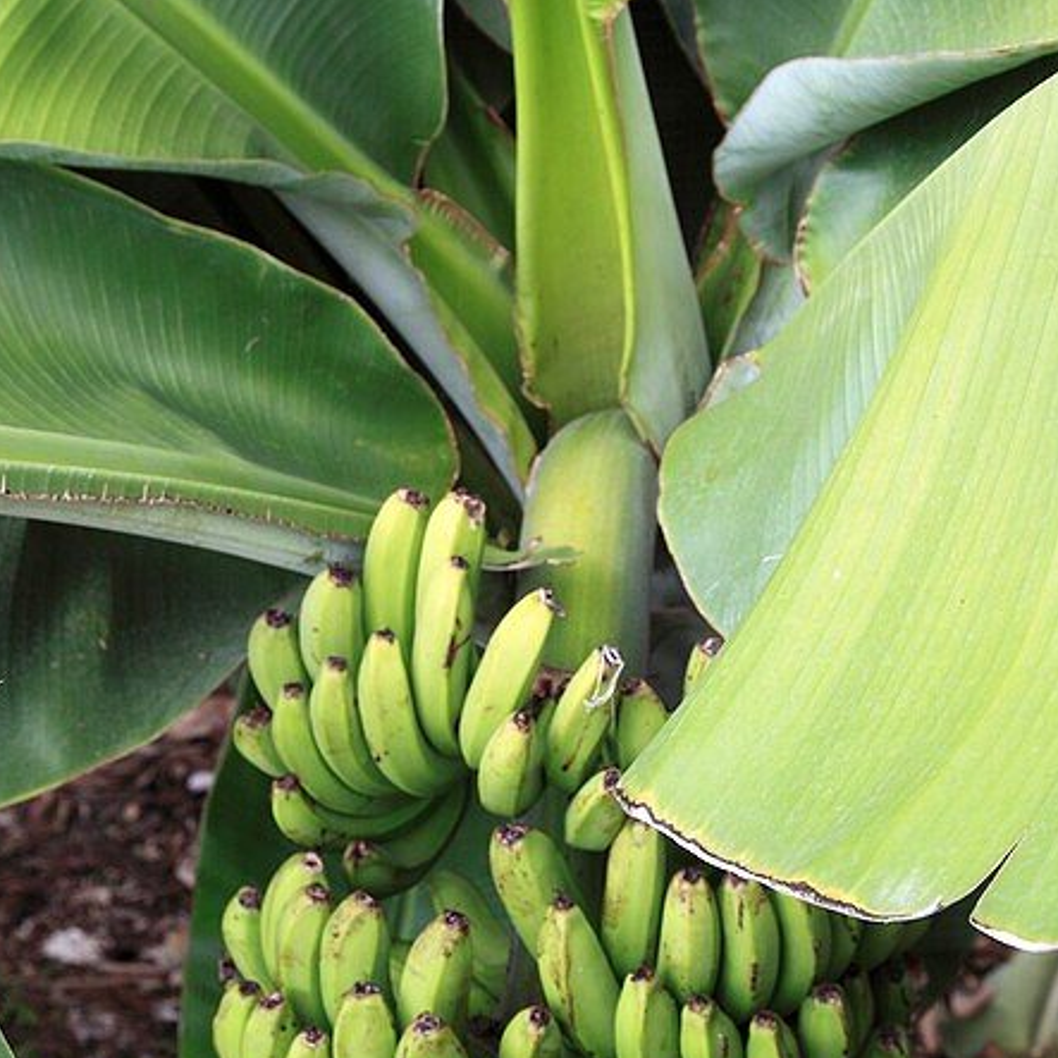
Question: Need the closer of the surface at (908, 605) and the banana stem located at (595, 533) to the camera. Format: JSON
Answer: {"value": "surface at (908, 605)"}

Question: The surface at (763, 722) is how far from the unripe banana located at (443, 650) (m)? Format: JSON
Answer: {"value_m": 0.27}

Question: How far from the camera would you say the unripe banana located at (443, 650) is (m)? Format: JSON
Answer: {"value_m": 1.44}

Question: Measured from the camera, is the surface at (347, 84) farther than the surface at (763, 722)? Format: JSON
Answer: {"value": true}

